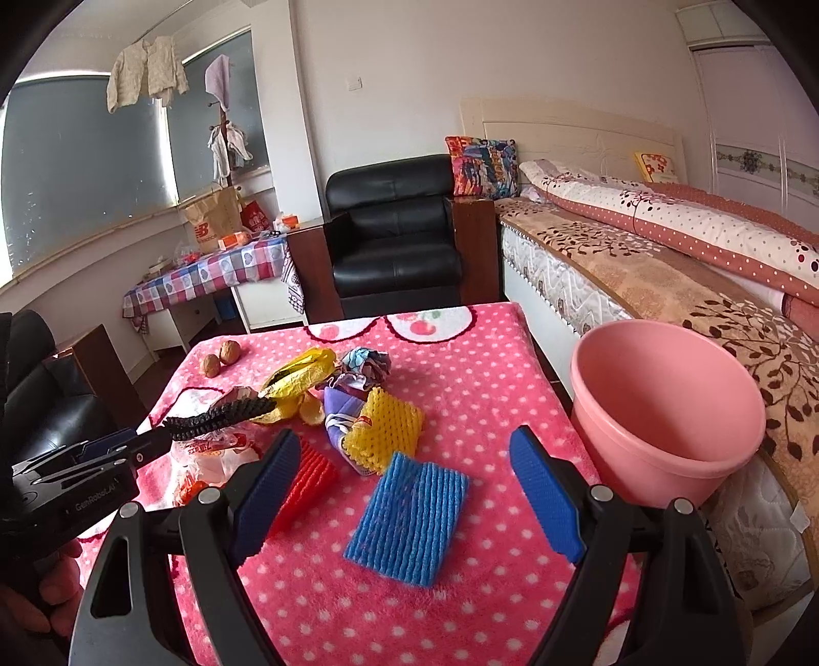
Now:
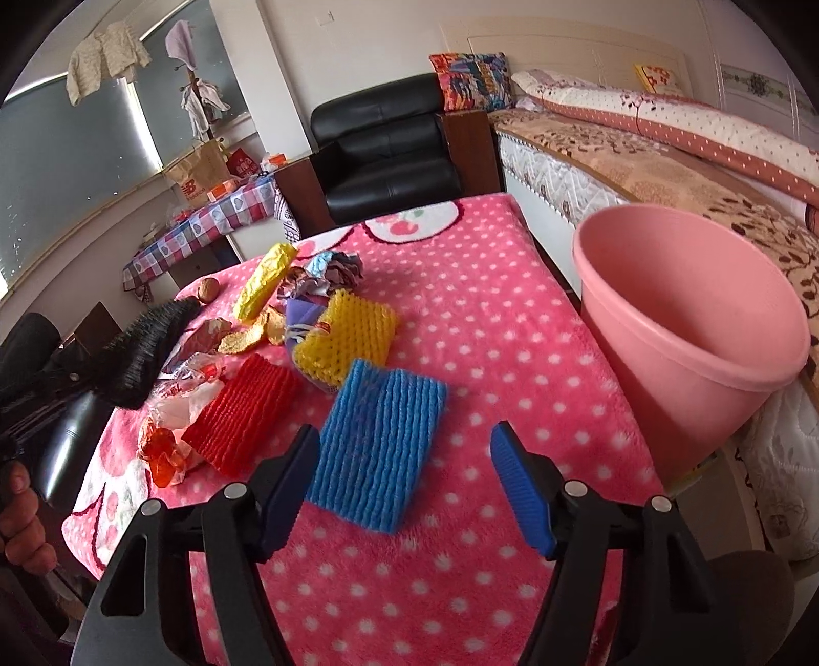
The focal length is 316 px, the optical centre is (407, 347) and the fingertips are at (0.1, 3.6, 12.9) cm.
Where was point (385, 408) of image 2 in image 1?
[419, 493]
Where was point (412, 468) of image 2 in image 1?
[443, 539]
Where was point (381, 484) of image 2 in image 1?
[419, 550]
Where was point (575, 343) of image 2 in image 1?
[567, 447]
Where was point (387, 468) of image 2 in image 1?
[423, 539]
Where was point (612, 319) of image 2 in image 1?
[597, 428]
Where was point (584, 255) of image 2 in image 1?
[579, 372]
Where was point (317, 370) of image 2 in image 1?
[362, 458]
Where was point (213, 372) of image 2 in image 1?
[243, 438]
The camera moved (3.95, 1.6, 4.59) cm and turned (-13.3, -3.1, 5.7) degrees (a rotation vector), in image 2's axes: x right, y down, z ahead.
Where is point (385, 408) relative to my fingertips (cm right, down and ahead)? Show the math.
Same point in image 1: (419, 493)
Lens distortion: small
Corrected for the turn = (419, 493) rotated by (13.3, 3.1, -5.7) degrees = (445, 409)
Shift in x = 445 - 385 = 60 px
Pixels from centre = 445 - 407 = 38 px
Depth = (focal length * move right - pixels from centre * move ahead) / shift = (316 * 3.95 - 38 * 4.59) / 60 = (1248.2 - 174.42) / 60 = 1073.78 / 60 = 17.9 cm
Right of the camera = (x - centre x) * depth / focal length = (385 - 407) * 17.9 / 316 = -1.2 cm
Down from the camera = (y - centre y) * depth / focal length = (408 - 347) * 17.9 / 316 = 3.5 cm
From the fingertips = (right, down, depth) - fingertips = (-1.2, 3.5, 17.9) - (0.1, 3.6, 12.9) = (-1.3, -0.1, 5.0) cm
Is that point where the fingertips would close? no
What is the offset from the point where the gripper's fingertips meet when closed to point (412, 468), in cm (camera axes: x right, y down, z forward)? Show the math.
Same point in image 1: (443, 539)
Lens distortion: too large to triangulate
Depth by eye ≈ 14.3 cm
Right of the camera ≈ 0.2 cm
Down from the camera ≈ 5.8 cm
From the fingertips = (right, down, depth) - fingertips = (0.2, 5.8, 14.3) - (0.1, 3.6, 12.9) = (0.1, 2.2, 1.4) cm
Is that point where the fingertips would close? no
